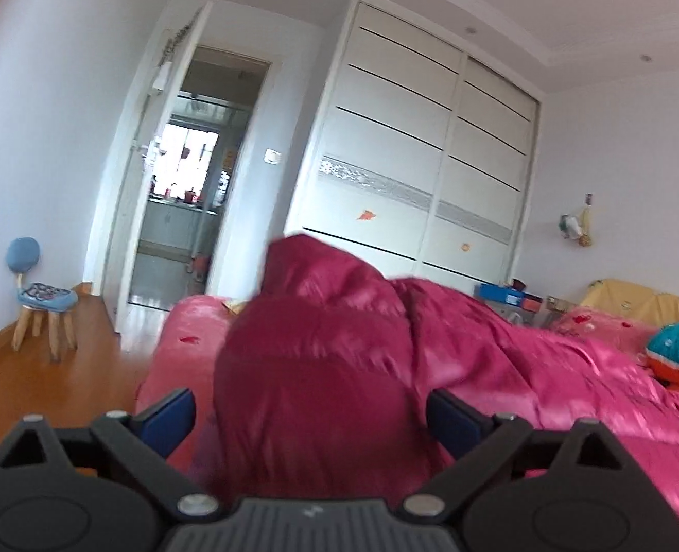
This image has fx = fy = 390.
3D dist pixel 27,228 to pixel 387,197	5.6ft
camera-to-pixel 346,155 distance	6.3ft
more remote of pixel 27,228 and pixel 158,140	pixel 158,140
